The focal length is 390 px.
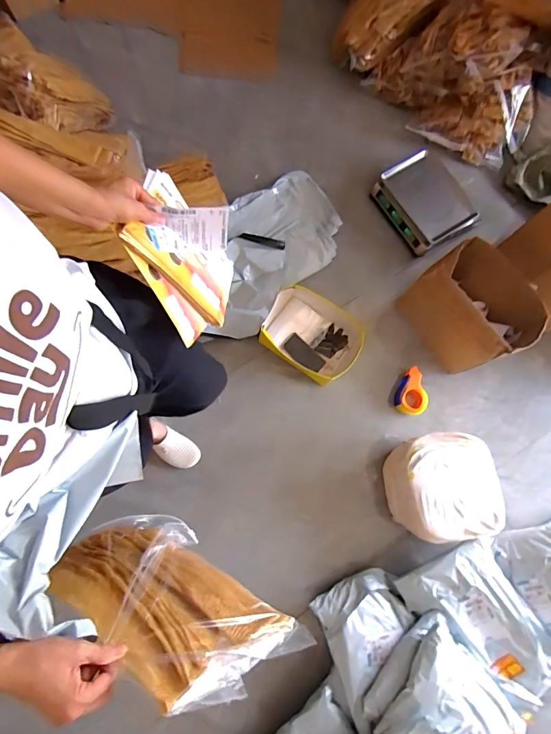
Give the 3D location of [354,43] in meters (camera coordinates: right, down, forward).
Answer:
(0.296, -1.214, 1.455)

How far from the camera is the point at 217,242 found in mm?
637

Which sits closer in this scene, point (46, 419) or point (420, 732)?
point (46, 419)

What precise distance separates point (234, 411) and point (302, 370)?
0.294m

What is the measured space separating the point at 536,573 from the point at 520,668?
9.46 inches

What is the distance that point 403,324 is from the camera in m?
1.342

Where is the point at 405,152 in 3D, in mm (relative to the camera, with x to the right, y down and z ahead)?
(499, -828, 1495)

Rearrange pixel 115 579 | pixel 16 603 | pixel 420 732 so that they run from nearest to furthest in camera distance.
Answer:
pixel 16 603
pixel 115 579
pixel 420 732

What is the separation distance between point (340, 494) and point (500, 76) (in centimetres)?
150.6

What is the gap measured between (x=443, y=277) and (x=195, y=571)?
1047mm

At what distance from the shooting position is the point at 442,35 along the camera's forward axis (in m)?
1.388

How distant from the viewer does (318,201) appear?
1464mm

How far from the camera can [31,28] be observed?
5.163 feet

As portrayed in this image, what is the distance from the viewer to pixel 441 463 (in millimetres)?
1127

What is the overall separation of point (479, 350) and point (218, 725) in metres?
1.397

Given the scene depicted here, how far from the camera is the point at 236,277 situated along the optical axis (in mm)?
1377

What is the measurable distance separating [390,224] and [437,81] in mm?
527

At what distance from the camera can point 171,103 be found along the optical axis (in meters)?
1.707

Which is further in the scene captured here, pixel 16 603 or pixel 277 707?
pixel 277 707

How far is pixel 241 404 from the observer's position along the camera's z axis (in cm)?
138.6

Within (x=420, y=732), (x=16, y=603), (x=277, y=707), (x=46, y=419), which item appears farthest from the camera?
(x=277, y=707)

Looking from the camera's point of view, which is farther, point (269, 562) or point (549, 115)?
point (549, 115)

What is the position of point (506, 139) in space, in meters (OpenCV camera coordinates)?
(0.848, -0.838, 1.426)
